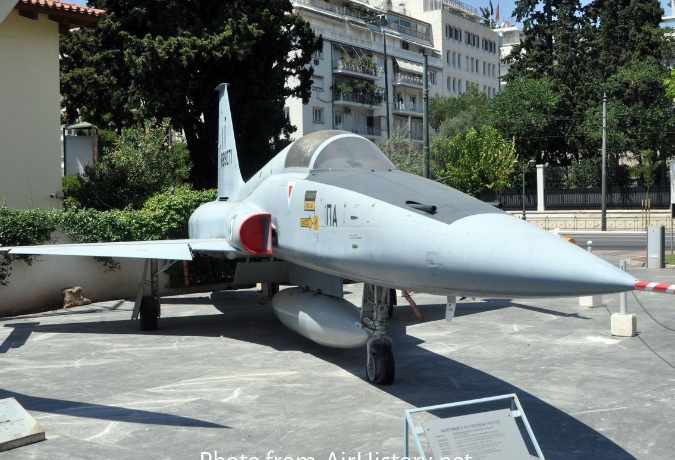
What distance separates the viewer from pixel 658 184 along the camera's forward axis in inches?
1885

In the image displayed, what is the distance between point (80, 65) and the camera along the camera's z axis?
84.7ft

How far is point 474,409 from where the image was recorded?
7.51m

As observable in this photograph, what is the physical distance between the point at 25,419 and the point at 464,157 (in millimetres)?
43086

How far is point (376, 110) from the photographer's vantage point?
69.2 metres

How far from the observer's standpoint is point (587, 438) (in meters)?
6.51

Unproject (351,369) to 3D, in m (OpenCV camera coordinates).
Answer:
(0.19, 1.90, 9.57)

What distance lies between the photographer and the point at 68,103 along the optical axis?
86.4 ft

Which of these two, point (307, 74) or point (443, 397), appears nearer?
point (443, 397)

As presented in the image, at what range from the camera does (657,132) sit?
47.3m

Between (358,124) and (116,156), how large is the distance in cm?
4798

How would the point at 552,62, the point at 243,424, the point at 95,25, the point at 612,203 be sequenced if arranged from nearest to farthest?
the point at 243,424 → the point at 95,25 → the point at 612,203 → the point at 552,62

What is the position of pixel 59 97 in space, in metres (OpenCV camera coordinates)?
(-8.34, -3.96, 20.79)

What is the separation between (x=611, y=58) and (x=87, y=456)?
2042 inches

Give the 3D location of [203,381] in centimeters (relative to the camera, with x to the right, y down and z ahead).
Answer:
(-175, 196, 909)

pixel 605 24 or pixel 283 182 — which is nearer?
pixel 283 182

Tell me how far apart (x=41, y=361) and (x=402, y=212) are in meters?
6.47

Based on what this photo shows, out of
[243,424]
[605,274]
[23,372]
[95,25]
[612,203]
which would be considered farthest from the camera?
[612,203]

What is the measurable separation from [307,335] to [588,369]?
384 centimetres

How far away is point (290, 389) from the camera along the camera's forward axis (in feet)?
28.1

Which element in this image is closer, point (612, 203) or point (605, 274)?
point (605, 274)

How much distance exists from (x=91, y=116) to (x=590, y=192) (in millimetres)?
33773

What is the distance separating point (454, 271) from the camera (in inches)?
239
